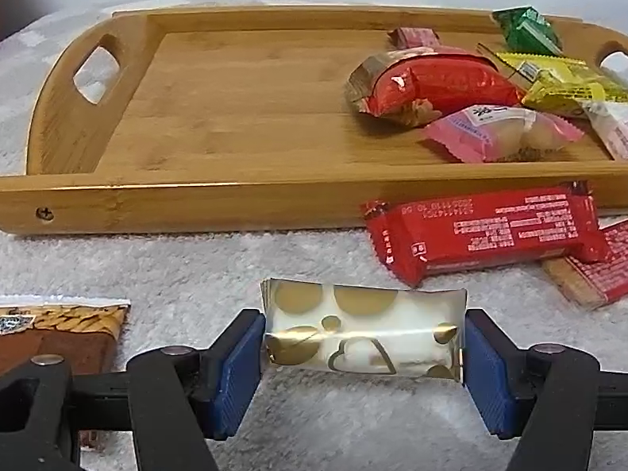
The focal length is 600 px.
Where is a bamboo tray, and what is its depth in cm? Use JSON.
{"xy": [177, 195], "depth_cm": 21.7}
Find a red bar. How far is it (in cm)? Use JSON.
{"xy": [479, 235], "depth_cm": 21.5}
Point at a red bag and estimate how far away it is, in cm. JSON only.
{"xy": [432, 79], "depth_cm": 28.6}
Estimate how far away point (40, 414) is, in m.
0.076
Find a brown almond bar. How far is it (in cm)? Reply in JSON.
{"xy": [50, 339], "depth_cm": 16.8}
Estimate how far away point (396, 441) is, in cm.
16.3
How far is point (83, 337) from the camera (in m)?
0.174
